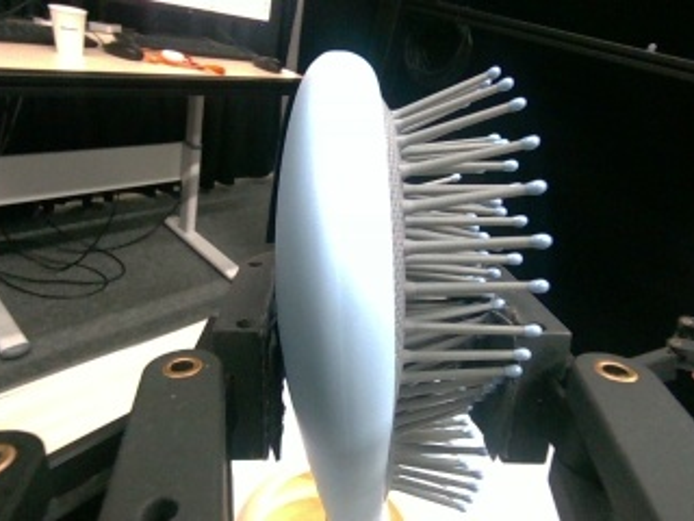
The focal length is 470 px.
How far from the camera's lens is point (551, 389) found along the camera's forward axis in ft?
0.255

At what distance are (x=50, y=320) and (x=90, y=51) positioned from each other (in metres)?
0.764

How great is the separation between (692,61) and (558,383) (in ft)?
3.996

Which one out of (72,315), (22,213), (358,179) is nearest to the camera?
(358,179)

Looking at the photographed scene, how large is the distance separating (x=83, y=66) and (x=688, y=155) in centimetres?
127.4

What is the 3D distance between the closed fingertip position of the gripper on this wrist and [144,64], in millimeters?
1167

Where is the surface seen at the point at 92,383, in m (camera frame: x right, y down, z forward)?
(-0.229, 0.110, 0.411)

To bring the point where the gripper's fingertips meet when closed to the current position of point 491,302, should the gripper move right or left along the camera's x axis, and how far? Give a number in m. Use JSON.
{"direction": "right", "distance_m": 0.020}

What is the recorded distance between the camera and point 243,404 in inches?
3.06

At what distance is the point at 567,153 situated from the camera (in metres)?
1.203

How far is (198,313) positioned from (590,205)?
118.0 centimetres

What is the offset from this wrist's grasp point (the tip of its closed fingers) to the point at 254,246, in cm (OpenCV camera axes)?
(-38.7, -6.5, 181.8)

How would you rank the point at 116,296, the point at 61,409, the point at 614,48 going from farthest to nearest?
the point at 116,296 → the point at 614,48 → the point at 61,409

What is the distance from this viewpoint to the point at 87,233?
1.735 m

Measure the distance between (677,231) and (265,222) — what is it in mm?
1536

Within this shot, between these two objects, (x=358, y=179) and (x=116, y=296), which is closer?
(x=358, y=179)

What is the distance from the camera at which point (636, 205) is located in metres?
1.125

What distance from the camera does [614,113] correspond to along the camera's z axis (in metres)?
1.112

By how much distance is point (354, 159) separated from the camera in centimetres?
6.7

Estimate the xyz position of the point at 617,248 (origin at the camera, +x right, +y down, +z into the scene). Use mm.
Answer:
(658, -29, 1172)

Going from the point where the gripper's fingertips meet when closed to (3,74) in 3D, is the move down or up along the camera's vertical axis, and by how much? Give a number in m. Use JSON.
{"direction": "up", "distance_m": 0.326}

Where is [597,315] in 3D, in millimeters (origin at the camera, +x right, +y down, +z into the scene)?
(643, 143, 1233)

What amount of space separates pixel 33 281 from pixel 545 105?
159.2 centimetres

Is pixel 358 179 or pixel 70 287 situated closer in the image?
pixel 358 179

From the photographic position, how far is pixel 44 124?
4.455ft

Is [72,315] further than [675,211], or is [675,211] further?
[72,315]

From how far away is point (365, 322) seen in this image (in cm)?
6.2
